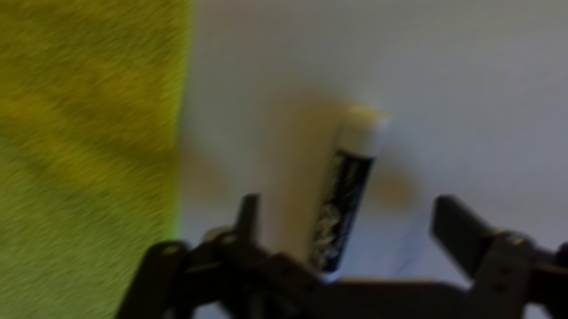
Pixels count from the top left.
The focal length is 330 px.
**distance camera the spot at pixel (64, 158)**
16.0 cm.

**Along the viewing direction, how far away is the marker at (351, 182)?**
15.3 cm.

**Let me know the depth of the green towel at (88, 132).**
15.5 cm.

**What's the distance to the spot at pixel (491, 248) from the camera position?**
10.7 cm.

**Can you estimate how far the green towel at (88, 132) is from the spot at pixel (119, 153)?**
1.6 cm.

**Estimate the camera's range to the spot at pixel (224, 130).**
16.0 cm.

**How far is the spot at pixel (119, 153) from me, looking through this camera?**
15.9 cm.

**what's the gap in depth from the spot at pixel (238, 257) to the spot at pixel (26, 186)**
6.2 cm.

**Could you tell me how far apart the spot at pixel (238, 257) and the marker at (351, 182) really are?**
7.0 cm.

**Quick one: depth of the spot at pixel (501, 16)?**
14.0 cm.

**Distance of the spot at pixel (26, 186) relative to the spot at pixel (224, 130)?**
10.6 cm.

